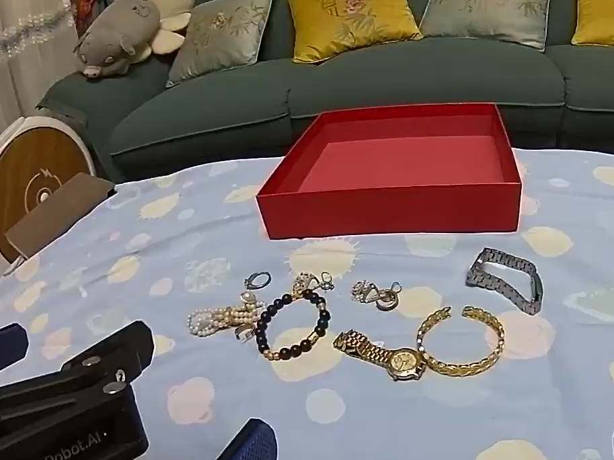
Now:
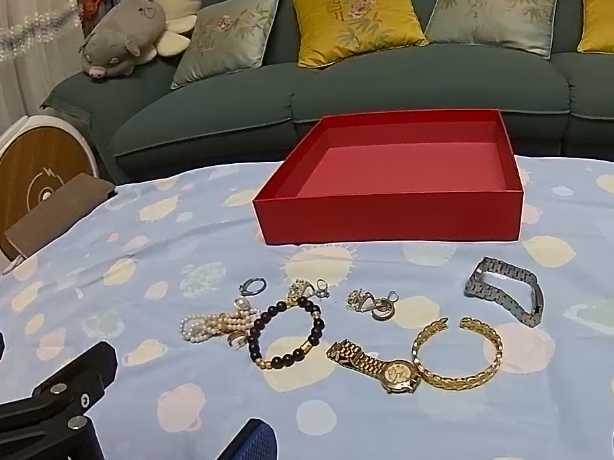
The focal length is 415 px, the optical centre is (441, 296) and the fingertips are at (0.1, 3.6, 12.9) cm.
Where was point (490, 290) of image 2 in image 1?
[491, 280]
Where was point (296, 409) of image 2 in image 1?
[306, 398]
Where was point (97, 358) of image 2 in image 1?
[131, 338]
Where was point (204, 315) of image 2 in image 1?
[211, 309]
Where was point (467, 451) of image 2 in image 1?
[473, 434]
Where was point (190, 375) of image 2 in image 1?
[198, 368]
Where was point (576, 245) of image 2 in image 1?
[573, 235]
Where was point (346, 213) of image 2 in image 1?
[347, 206]
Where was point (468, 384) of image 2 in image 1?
[472, 370]
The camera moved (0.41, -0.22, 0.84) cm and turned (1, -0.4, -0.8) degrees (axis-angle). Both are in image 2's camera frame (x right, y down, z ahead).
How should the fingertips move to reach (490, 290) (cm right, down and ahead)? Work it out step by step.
Same point in image 1: (491, 280)
Lens distortion: small
Corrected for the turn = (491, 280) rotated by (-1, 0.4, 0.8) degrees = (494, 288)
Disparity in x = 494 - 490 = 4 px, too small to triangulate
Depth by eye ≈ 31.0 cm
Right of the camera = (x - centre x) × depth / focal length = (490 - 441) × 31.0 / 415 = 3.7 cm
Down from the camera = (y - centre y) × depth / focal length = (290 - 296) × 31.0 / 415 = -0.4 cm
From the fingertips = (right, down, depth) - fingertips = (3.7, -0.4, 31.0) - (0.1, 3.6, 12.9) = (3.6, -4.0, 18.1) cm
Between the fingers? no
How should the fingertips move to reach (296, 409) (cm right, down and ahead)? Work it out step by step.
Same point in image 1: (306, 398)
Lens distortion: too large to triangulate
Depth by eye ≈ 23.9 cm
Right of the camera ≈ -9.0 cm
Down from the camera ≈ 7.0 cm
From the fingertips = (right, down, depth) - fingertips = (-9.0, 7.0, 23.9) - (0.1, 3.6, 12.9) = (-9.1, 3.4, 11.0) cm
Between the fingers? no
